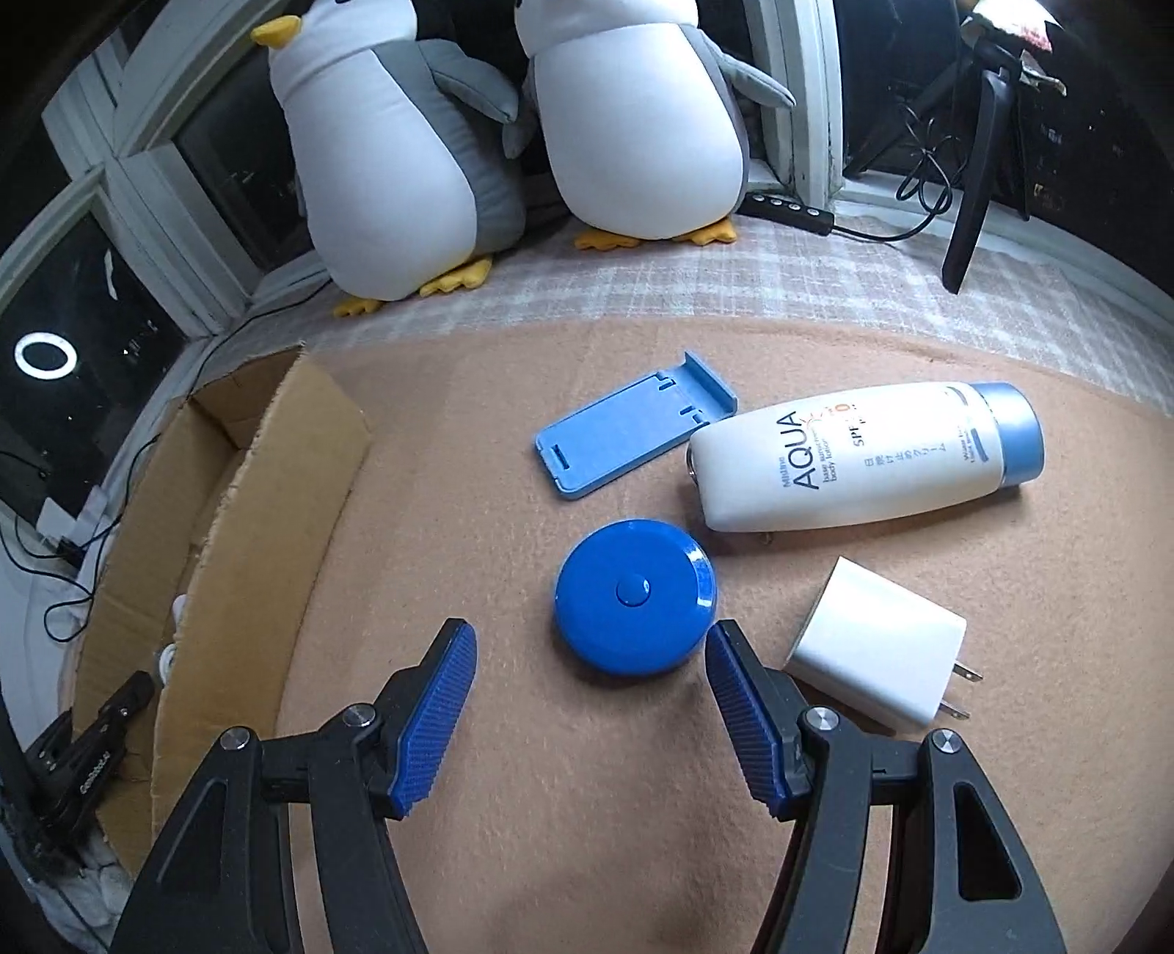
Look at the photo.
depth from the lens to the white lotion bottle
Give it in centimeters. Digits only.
12.1
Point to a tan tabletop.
<587, 807>
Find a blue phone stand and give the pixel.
<631, 425>
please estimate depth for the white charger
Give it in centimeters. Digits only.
9.7
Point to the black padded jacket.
No black padded jacket visible.
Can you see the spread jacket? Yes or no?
No.
